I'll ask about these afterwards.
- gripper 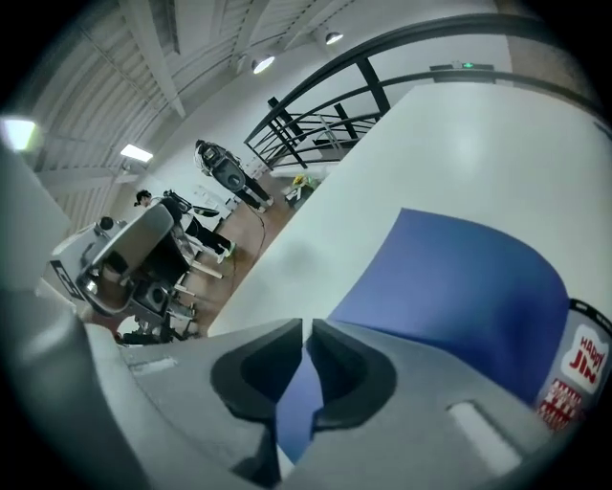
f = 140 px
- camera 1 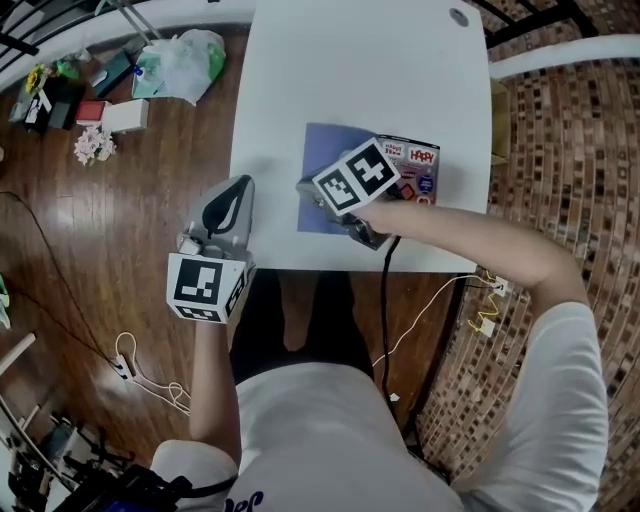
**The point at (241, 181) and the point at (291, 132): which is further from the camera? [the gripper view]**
the point at (291, 132)

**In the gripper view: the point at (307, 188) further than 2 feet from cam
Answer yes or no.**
yes

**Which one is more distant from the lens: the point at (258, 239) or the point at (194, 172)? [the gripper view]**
the point at (194, 172)

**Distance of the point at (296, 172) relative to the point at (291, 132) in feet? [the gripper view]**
5.8 feet

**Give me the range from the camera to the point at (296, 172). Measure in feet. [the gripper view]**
7.0 feet

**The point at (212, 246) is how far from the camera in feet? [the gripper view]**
6.8 feet

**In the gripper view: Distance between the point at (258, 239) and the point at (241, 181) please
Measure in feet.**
2.7 feet

